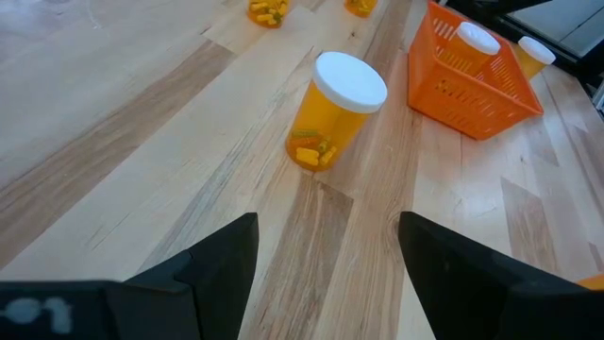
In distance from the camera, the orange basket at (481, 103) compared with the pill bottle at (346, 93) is farther.
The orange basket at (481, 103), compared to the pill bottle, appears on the right side in the image.
